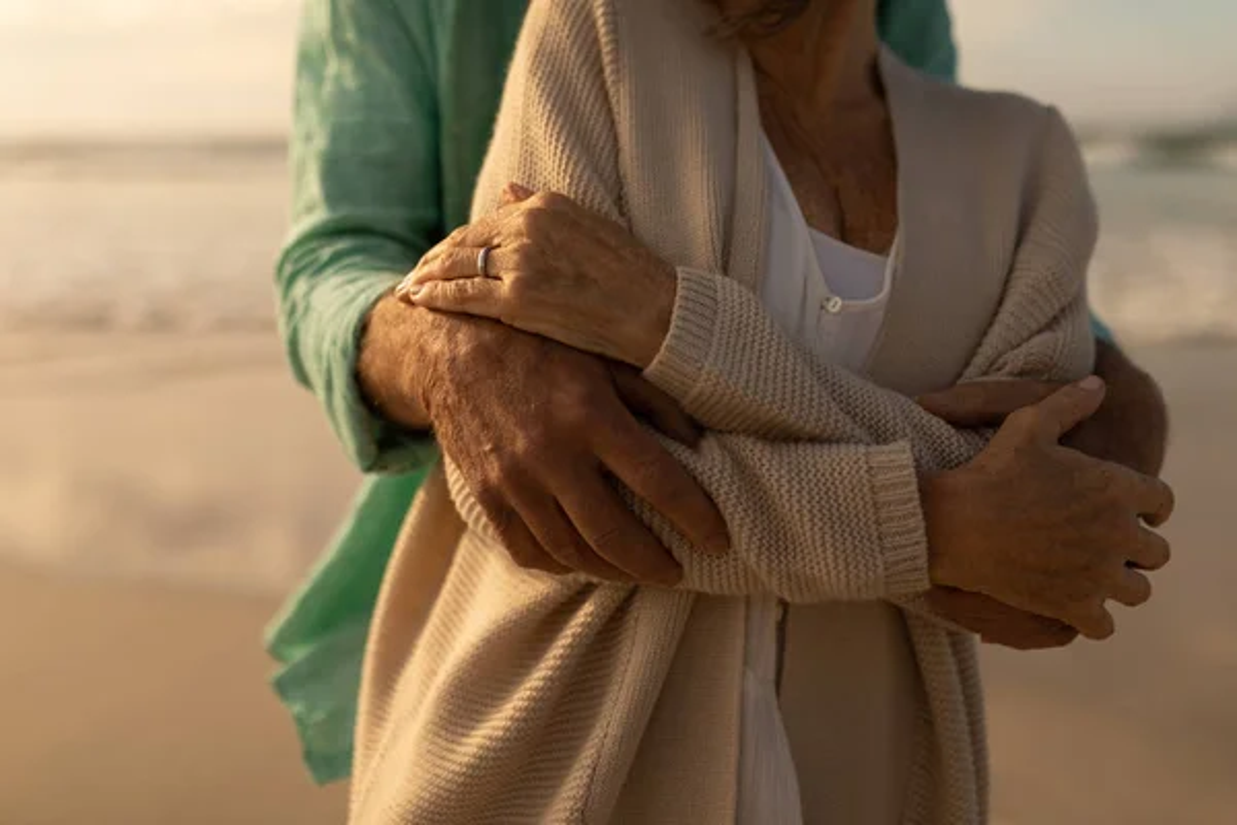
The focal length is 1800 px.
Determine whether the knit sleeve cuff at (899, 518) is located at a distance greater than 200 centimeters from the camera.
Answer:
No.
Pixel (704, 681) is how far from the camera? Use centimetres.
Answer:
It's 117.1 centimeters away.
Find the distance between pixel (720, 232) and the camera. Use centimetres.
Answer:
Around 115.1 centimeters.
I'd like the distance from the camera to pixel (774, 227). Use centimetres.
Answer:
Close to 119.2 centimeters.
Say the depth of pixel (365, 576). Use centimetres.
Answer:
That's 150.9 centimeters.
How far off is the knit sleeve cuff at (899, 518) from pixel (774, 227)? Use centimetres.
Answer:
22.1 centimeters or so.
